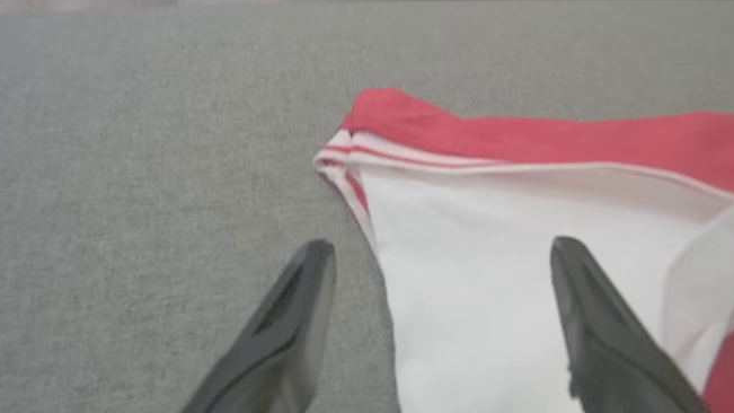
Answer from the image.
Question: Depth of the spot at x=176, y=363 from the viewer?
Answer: 16.2 cm.

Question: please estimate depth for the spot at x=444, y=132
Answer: 21.7 cm.

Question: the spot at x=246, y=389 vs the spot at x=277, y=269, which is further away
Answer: The spot at x=277, y=269.

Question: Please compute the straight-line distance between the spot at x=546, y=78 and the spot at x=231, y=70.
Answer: 15.6 cm.

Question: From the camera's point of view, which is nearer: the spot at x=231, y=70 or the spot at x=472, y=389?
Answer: The spot at x=472, y=389.

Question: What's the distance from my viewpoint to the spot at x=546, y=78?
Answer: 27.4 cm.

